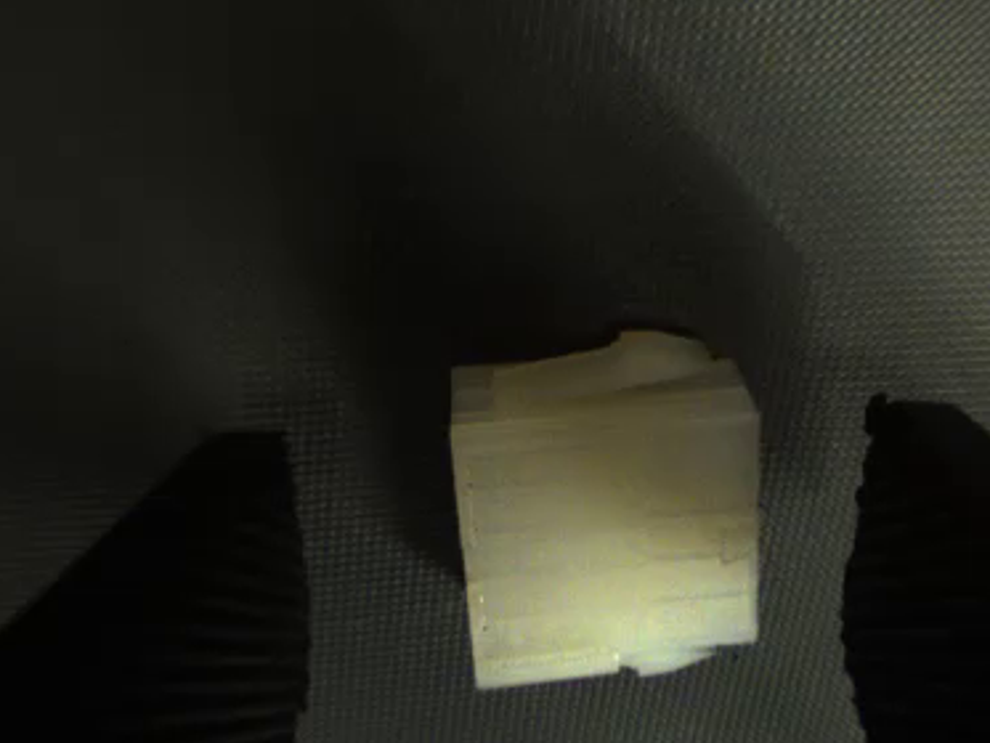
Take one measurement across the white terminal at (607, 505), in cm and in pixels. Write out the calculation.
Actual size ≈ 2.4 cm
Endpoints: (456, 521), (760, 490)
Apparent size = √((760 - 456)² + (521 - 490)²) = 306 px
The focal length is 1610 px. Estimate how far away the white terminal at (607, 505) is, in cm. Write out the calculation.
Depth = focal length × actual size / apparent size = 1610 × 2.4 / 306 = 12.6 cm
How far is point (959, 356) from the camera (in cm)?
15.0
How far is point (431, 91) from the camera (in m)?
0.136
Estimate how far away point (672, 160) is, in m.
0.141
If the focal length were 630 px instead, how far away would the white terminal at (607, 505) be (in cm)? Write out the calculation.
Depth = focal length × actual size / apparent size = 630 × 2.4 / 306 = 4.9 cm
